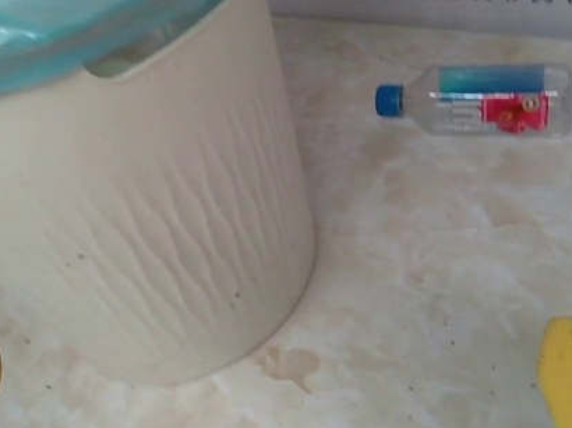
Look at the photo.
Prompt: To tap the bottle at (526,101) on the edge nearest to the gripper, which edge should the gripper aim for, left or right as seen by the camera?
Response: Left.

Prompt: With 12 o'clock as straight ahead, which is closer to the direction of the bottle at (526,101) for a viewer in front of the camera looking back at it: 3 o'clock or 9 o'clock?
Response: 9 o'clock.

